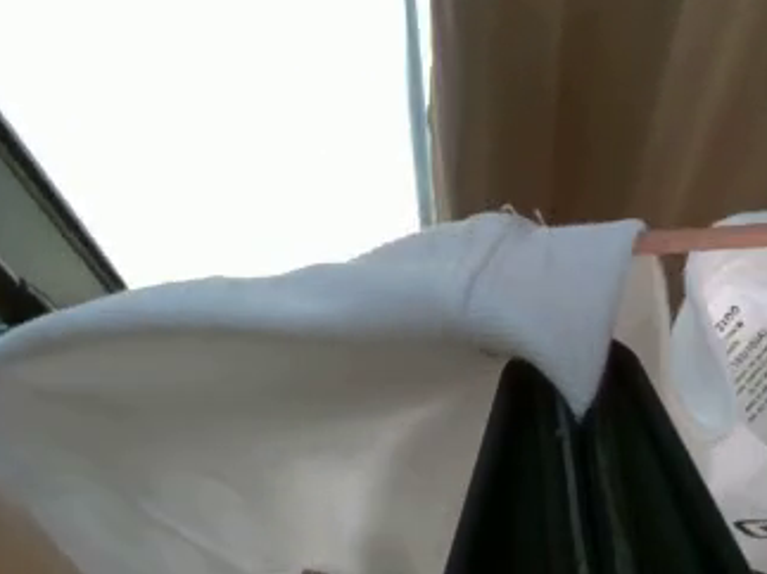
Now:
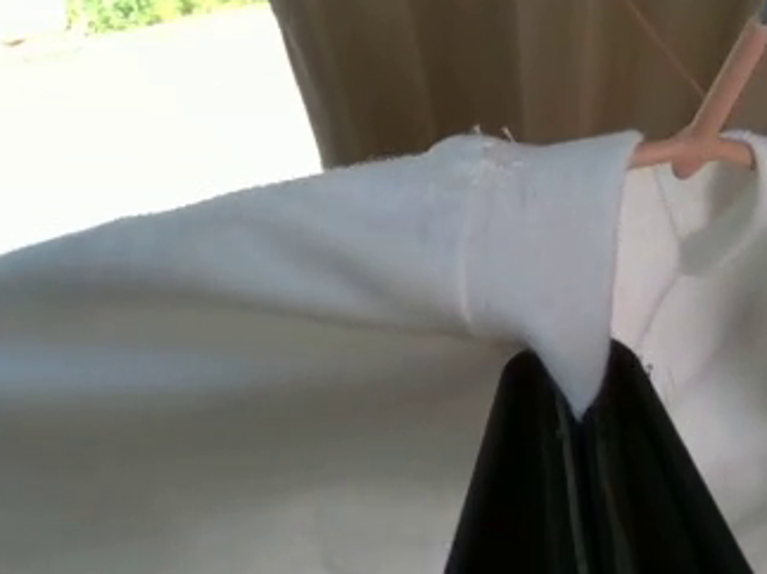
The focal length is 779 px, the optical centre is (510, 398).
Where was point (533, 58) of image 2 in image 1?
[666, 41]
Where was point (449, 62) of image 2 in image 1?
[580, 30]
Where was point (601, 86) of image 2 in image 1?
[726, 83]
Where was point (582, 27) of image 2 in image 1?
[724, 18]
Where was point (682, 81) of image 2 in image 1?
out of view
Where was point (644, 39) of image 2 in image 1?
out of view
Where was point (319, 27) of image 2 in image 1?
out of view
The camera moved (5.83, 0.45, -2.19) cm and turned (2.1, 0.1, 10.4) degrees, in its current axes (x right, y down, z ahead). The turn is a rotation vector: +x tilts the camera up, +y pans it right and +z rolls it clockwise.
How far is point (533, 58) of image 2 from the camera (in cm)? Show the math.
In image 1: (666, 41)
Lens distortion: small
Corrected for the turn = (666, 41) rotated by (-2.1, -0.1, -10.4) degrees = (599, 53)
Disparity in x = 599 - 533 = 66 px
Pixels from centre = 599 - 510 = 89 px
Depth = (focal length * move right - pixels from centre * move ahead) / disparity = (779 * 5.83 - 89 * (-2.19)) / 66 = (4541.57 - (-194.91)) / 66 = 4736.48 / 66 = 71.8 cm
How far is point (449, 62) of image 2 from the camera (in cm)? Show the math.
In image 1: (580, 30)
Lens distortion: small
Corrected for the turn = (580, 30) rotated by (-2.1, -0.1, -10.4) degrees = (514, 58)
Disparity in x = 514 - 449 = 65 px
Pixels from centre = 514 - 510 = 4 px
Depth = (focal length * move right - pixels from centre * move ahead) / disparity = (779 * 5.83 - 4 * (-2.19)) / 65 = (4541.57 - (-8.76)) / 65 = 4550.33 / 65 = 70.0 cm
